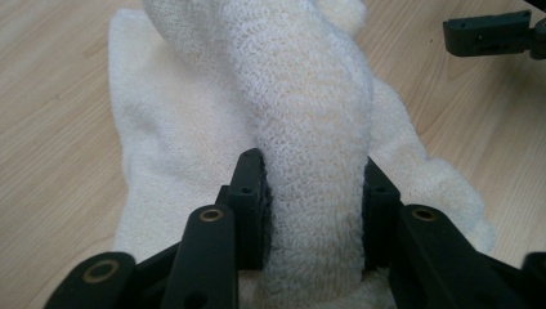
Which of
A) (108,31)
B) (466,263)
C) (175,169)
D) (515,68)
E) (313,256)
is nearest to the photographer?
(466,263)

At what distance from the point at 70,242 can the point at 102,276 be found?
0.466 feet

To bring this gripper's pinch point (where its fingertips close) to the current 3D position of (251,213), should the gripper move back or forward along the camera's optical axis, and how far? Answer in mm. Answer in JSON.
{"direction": "back", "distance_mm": 37}

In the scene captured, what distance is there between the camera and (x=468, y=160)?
198 millimetres

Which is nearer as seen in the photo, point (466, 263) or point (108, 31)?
point (466, 263)

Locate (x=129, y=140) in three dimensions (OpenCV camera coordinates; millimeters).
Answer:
(-91, -9, 176)

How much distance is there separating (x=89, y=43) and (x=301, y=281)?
0.219 meters

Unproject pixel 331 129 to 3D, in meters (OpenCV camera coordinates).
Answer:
(0.017, -0.007, 0.080)

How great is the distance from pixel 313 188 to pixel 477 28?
15.0 cm

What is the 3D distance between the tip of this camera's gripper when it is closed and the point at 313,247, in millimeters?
40

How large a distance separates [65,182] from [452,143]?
262 millimetres

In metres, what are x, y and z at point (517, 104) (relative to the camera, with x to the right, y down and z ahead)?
(0.188, -0.039, 0.214)

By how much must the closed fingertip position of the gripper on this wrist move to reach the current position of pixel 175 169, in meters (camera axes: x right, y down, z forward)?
(-0.065, 0.001, 0.047)

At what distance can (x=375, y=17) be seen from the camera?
227mm

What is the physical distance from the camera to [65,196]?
0.170 metres

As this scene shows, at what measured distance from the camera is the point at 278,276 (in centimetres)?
8.0

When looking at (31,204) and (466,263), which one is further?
(31,204)

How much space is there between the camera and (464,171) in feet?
0.640

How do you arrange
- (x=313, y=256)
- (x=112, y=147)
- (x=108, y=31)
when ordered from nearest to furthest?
(x=313, y=256), (x=112, y=147), (x=108, y=31)

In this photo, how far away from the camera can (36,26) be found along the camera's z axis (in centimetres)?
20.0

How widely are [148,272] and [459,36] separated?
195mm

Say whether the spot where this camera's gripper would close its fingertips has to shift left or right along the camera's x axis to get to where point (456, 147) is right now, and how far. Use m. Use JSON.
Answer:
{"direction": "right", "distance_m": 0.122}

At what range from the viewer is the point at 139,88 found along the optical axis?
7.10 inches

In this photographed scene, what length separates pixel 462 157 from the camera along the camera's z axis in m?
0.198

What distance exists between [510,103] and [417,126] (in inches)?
3.22

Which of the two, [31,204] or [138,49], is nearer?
[31,204]

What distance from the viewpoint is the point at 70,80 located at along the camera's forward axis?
191mm
